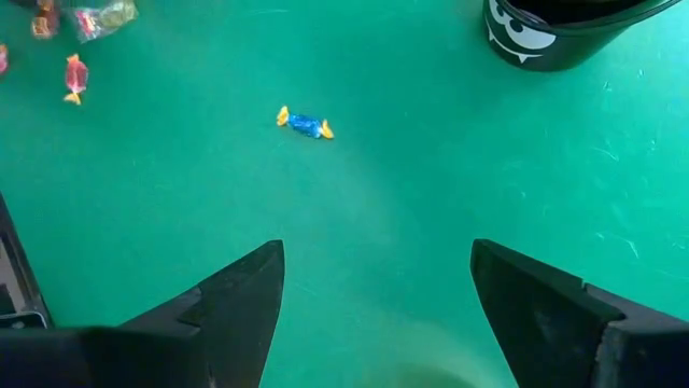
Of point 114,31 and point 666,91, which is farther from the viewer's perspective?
point 114,31

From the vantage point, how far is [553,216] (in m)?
0.291

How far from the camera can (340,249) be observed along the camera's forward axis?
0.314 m

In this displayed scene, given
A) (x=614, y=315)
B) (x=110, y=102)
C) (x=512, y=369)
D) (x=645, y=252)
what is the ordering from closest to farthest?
(x=614, y=315)
(x=512, y=369)
(x=645, y=252)
(x=110, y=102)

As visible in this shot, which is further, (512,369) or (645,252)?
(645,252)

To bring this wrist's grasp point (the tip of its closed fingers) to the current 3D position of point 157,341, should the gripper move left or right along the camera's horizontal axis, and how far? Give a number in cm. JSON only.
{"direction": "left", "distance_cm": 3.7}

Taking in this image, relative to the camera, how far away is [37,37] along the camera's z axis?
419 mm

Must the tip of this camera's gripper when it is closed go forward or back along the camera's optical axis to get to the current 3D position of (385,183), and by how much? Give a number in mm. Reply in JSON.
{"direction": "forward", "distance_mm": 209}

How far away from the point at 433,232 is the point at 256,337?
240mm

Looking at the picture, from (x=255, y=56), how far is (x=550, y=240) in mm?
330

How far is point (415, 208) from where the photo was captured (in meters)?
0.310

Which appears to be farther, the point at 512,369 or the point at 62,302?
the point at 62,302

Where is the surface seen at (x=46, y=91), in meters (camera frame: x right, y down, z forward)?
(-0.354, -0.120, 0.403)

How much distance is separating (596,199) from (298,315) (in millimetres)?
271

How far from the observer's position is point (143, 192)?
1.173ft

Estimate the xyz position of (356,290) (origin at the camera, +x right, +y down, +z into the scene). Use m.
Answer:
(0.005, 0.084, 0.306)

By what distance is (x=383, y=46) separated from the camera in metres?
0.343

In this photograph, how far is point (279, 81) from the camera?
1.163 feet

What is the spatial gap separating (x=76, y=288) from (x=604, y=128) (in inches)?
20.41

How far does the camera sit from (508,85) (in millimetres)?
316

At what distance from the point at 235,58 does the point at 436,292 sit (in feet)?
1.006

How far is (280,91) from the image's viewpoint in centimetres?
35.2

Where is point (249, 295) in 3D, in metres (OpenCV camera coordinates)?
(-0.023, 0.022, 0.077)

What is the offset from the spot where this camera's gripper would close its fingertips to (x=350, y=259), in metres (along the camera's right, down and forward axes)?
(-0.011, 0.039, 0.202)

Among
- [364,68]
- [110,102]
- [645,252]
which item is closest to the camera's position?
[645,252]

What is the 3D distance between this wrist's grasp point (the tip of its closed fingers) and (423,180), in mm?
213

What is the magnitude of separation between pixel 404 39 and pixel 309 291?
255mm
